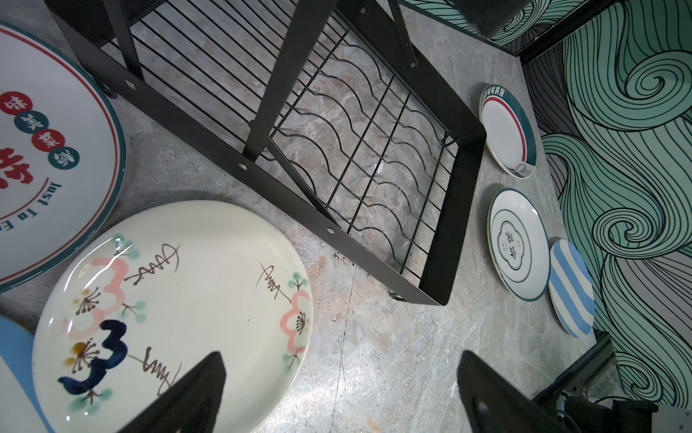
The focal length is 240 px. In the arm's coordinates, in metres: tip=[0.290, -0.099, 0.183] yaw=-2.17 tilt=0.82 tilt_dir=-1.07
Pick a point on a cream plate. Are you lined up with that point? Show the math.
Cream plate: at (179, 300)
Going straight down, the gripper lands at: (264, 317)
Gap right in the picture ≈ -0.074 m
Gap up in the picture ≈ 0.017 m
Picture right, in the arm's axes = (cos(yaw), sin(yaw)) = (cos(-2.17), sin(-2.17)) = (-0.564, -0.826)
Picture up, in the arm's axes = (-sin(yaw), cos(yaw)) = (0.826, -0.564)
Move = gap right · picture right + gap up · picture up = -0.074 · (-0.564, -0.826) + 0.017 · (0.826, -0.564) = (0.056, 0.052) m
Target = tip + move = (0.290, -0.099) + (0.056, 0.052) = (0.346, -0.047) m
Length of the move = √(0.056² + 0.052²) = 0.076 m
Lined up (within 0.02 m)? 0.076 ≥ 0.02, so no
